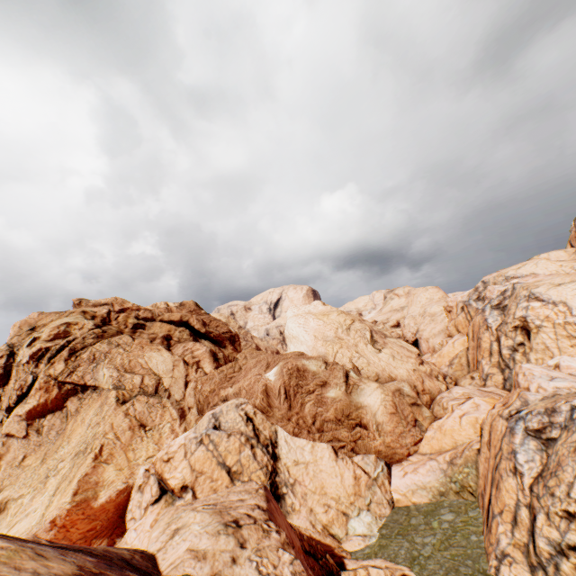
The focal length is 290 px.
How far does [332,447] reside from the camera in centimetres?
2719

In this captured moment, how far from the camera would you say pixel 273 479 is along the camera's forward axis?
24250 mm

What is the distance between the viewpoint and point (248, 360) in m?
37.1

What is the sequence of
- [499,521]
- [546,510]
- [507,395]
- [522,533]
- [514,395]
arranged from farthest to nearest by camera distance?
[507,395] > [514,395] > [499,521] > [522,533] > [546,510]

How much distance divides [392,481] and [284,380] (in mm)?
12894

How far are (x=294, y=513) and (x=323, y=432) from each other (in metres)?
6.83

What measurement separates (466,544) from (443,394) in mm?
17208

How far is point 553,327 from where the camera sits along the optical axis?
29891mm

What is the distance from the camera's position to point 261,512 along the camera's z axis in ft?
26.2

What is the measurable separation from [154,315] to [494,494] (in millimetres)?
42468

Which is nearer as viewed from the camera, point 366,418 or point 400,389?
point 366,418

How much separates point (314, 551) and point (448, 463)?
1328cm

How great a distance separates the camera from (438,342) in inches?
2406

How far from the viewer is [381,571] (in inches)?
654

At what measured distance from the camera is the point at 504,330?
114 feet

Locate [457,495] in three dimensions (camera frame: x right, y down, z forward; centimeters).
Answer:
(1308, 1599, 2220)

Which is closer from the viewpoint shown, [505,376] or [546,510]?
[546,510]

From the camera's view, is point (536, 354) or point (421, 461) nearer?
point (421, 461)

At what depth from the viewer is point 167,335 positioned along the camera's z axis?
41.8 m

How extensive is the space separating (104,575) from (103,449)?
30.1m

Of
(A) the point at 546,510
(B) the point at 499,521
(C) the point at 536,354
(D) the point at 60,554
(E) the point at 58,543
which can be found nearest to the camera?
(D) the point at 60,554

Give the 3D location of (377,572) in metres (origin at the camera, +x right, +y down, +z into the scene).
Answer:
(5.18, 16.47, 16.66)

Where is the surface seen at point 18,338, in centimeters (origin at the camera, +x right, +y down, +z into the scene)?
(-3132, 591, 3347)
